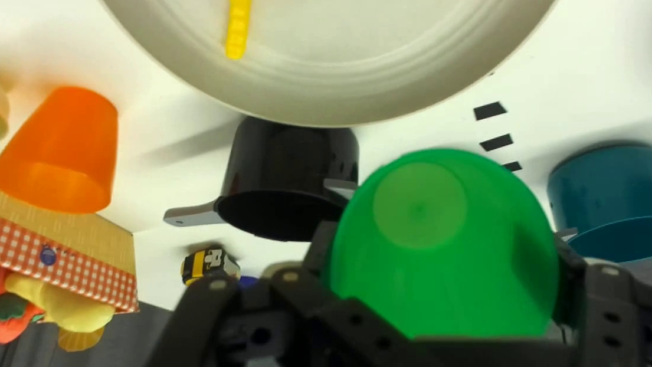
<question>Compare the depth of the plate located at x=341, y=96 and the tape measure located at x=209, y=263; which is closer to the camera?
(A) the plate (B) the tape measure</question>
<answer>(A)</answer>
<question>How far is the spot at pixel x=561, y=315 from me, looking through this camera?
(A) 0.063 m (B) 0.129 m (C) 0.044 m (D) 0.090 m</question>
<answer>(B)</answer>
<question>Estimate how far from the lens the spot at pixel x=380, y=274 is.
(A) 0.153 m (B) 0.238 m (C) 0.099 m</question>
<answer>(A)</answer>
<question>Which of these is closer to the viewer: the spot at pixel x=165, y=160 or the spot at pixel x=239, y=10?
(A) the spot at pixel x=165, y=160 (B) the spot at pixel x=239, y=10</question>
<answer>(B)</answer>
